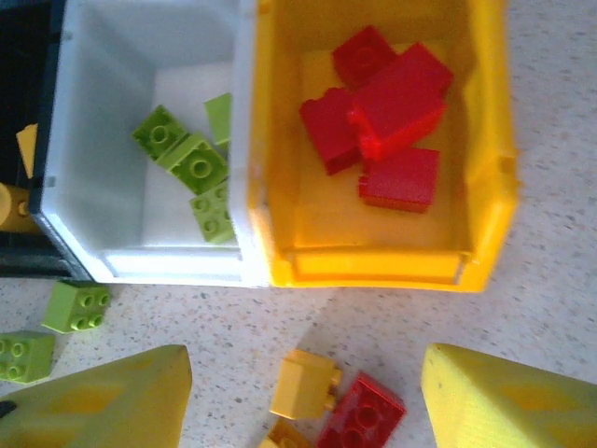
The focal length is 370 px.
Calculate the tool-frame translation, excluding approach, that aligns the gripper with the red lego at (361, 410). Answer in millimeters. To center the red lego at (361, 410) on the tool axis, the gripper moves 34 mm to the right and 114 mm down.
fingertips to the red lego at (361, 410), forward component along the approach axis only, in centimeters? The along-axis distance from the fingertips to the red lego at (361, 410) works out to 7.2 cm.
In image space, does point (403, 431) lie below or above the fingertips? In the photo, point (403, 431) is below the fingertips.
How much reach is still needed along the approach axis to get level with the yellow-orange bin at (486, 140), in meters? The approach-axis offset between the TCP and the yellow-orange bin at (486, 140) is 0.098 m.
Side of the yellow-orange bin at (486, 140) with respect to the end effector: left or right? The yellow-orange bin at (486, 140) is positioned to the gripper's right.
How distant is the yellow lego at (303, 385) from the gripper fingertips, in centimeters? The distance from the fingertips to the yellow lego at (303, 385) is 12.9 cm.
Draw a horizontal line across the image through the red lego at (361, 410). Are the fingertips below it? No.
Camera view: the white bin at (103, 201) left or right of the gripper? The side of the gripper that the white bin at (103, 201) is on is the left.
